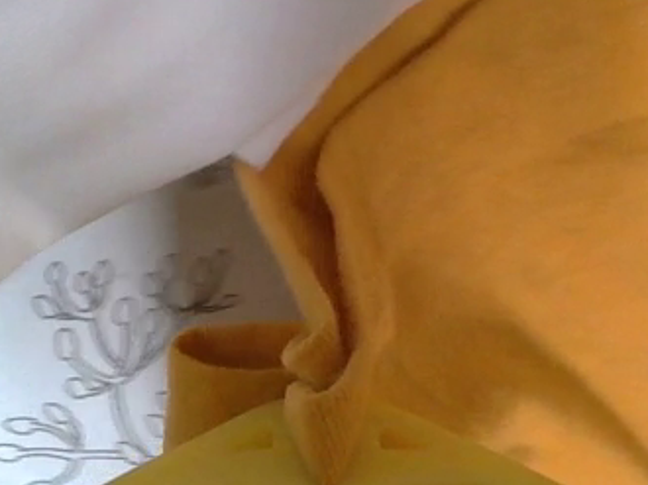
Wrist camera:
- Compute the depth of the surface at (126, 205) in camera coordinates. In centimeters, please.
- 13.2 cm
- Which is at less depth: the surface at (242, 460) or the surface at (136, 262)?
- the surface at (242, 460)
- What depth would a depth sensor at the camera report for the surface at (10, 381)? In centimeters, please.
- 13.4 cm
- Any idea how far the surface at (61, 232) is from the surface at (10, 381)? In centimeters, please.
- 3.3 cm
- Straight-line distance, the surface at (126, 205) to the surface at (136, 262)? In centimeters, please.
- 1.1 cm
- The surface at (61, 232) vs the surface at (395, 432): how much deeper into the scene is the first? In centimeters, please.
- 3.3 cm
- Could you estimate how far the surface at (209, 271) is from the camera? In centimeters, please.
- 14.1 cm
